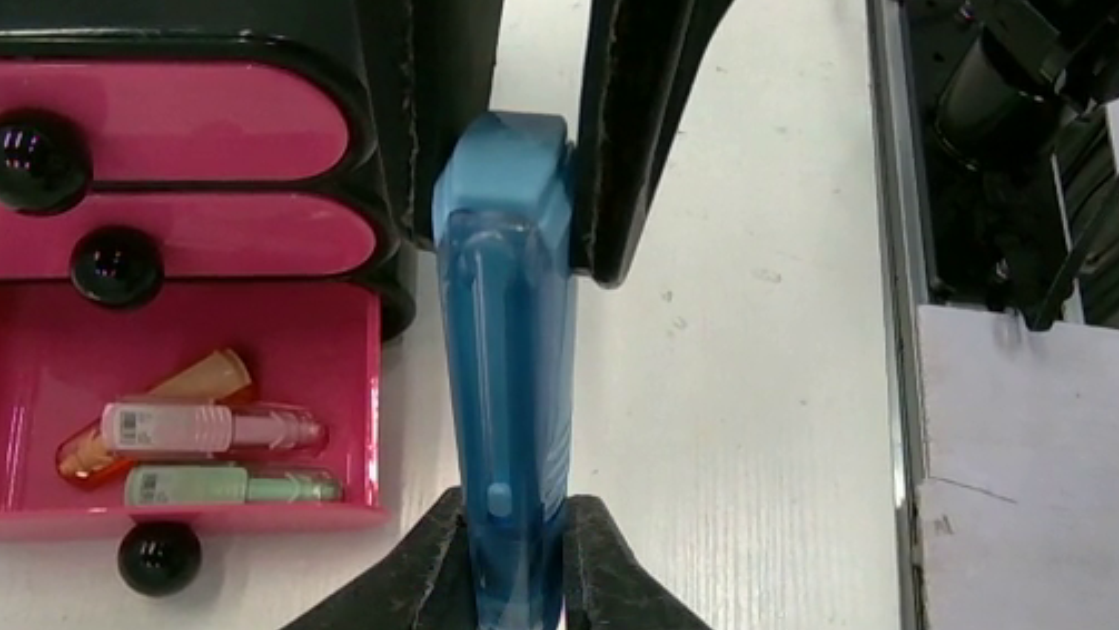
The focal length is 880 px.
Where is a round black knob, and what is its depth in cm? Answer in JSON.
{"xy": [32, 156], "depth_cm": 24.6}
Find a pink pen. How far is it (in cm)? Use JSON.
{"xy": [136, 428], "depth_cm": 34.4}
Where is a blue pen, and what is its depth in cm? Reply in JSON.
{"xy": [501, 190], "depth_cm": 8.1}
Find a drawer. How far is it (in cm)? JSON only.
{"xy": [210, 234], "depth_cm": 31.0}
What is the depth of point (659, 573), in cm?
37.0
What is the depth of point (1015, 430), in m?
0.404
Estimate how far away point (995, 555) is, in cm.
37.9
